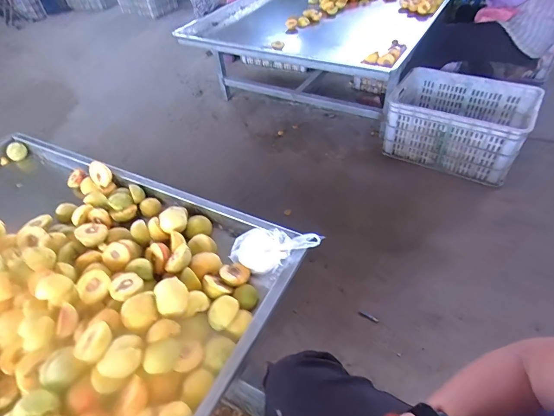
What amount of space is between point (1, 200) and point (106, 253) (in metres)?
0.571

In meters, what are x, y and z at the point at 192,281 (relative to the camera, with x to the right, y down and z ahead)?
(-0.170, 0.148, 0.700)

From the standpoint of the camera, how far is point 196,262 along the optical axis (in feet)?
2.383

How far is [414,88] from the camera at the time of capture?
6.605ft

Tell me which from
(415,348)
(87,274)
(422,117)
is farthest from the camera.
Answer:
(422,117)

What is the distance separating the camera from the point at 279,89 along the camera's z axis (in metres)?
2.227

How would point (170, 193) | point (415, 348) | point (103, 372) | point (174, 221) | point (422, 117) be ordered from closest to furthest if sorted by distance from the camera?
point (103, 372), point (174, 221), point (170, 193), point (415, 348), point (422, 117)

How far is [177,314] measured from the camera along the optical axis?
62.1 cm

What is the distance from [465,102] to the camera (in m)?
1.867

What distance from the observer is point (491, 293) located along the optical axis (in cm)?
122.0

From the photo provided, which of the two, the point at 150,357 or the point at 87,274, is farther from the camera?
the point at 87,274

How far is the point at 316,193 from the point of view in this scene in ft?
7.079

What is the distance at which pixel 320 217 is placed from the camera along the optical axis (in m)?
2.222

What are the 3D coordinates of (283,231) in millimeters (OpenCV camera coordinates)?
(15, 52, 759)

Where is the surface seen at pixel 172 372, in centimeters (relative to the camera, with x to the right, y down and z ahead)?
(-17.7, 27.9, 58.4)

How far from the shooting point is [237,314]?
65.4 centimetres

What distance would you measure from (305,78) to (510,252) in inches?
75.07

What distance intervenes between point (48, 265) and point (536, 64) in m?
2.315

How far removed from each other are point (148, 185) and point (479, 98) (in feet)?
5.691

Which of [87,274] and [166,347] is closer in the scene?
[166,347]

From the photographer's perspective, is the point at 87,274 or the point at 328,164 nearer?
the point at 87,274

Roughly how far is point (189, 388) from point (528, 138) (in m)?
1.446

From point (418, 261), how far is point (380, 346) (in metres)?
0.382
